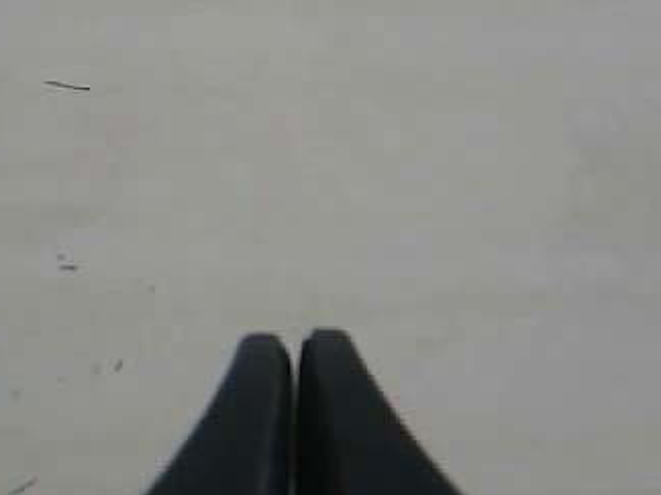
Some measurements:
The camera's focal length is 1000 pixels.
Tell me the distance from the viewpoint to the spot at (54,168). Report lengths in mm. 421
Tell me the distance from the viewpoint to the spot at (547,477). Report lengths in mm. 314
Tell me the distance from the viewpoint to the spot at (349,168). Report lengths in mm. 422
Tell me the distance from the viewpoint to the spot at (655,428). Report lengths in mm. 327
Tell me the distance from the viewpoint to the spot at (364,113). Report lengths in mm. 452
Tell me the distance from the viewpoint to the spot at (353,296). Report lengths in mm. 368
